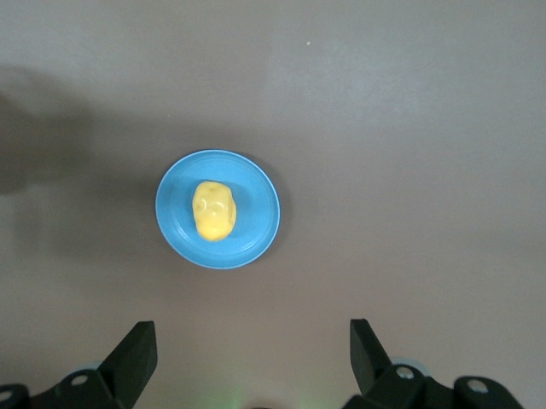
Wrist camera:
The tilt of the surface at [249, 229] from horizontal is 6°.
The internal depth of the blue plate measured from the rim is 0.015 m.
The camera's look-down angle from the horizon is 73°.
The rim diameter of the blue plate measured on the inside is 0.187 m.
